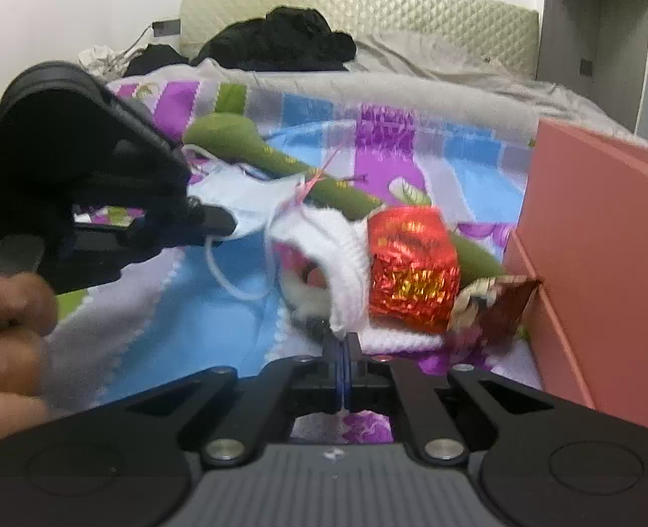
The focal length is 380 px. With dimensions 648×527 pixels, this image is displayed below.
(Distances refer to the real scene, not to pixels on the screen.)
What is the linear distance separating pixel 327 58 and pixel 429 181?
0.65m

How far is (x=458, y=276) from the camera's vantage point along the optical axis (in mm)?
213

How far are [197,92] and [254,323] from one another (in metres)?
0.47

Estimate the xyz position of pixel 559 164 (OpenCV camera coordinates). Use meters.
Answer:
(0.132, -0.056, 0.176)

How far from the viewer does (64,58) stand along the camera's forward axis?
125.4 cm

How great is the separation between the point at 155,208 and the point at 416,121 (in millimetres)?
432

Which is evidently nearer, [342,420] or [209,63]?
[342,420]

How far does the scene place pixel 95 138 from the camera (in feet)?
0.37

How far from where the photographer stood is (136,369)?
169mm

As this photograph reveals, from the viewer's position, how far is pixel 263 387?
0.09 m

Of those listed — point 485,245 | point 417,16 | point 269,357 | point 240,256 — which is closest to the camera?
point 269,357

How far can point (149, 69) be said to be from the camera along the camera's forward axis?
1476mm

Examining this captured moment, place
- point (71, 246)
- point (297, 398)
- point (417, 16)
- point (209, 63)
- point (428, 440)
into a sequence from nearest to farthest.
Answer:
1. point (428, 440)
2. point (297, 398)
3. point (71, 246)
4. point (209, 63)
5. point (417, 16)

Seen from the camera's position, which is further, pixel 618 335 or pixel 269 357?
pixel 269 357

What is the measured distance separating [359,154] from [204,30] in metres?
1.70

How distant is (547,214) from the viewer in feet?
0.62

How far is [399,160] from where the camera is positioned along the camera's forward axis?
452mm

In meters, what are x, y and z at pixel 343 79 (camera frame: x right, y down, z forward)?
(0.030, -0.298, 0.556)

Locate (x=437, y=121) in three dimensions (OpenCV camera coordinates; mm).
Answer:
(165, -206, 500)

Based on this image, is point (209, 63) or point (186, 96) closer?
point (186, 96)

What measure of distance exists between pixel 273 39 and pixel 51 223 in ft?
2.98

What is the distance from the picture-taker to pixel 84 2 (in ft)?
4.02

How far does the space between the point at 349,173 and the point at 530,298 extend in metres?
0.26
